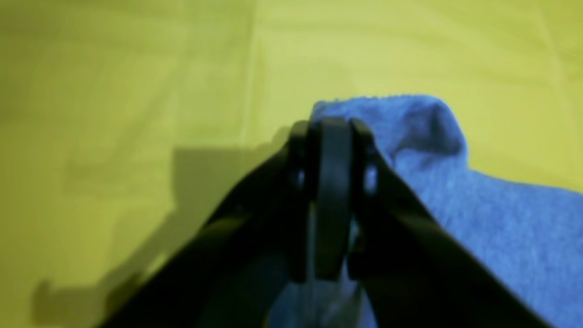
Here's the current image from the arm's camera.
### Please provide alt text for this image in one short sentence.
A dark gripper meets blue cloth on a yellow surface.

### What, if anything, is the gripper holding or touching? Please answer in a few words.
A piece of blue fabric.

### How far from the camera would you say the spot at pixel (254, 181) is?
0.092m

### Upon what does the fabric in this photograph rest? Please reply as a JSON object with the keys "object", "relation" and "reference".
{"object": "blue fabric", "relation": "on", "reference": "yellow surface"}

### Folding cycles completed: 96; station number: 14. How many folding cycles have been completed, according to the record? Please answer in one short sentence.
According to the record, 96 folding cycles have been completed.

